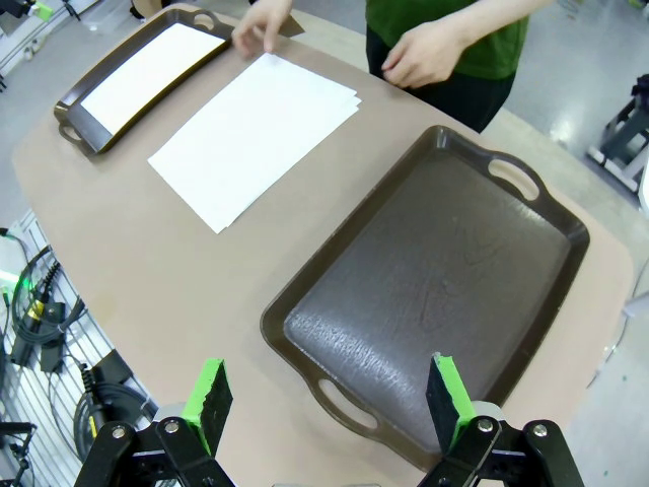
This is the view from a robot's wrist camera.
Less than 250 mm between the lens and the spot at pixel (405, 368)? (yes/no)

no

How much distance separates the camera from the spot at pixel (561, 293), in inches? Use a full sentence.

The estimated depth of the spot at pixel (561, 293) from the camera is 15.1 in.

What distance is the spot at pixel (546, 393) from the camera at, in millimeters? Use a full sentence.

The distance from the camera to the spot at pixel (546, 393) is 365 mm.

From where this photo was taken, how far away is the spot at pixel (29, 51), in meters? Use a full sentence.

The spot at pixel (29, 51) lies at roughly 2.359 m from the camera.

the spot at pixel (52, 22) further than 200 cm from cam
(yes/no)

yes

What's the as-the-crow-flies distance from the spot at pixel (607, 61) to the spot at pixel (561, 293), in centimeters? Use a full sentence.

The 3D distance between the spot at pixel (607, 61) and the spot at pixel (561, 293) comes to 231.9 cm.

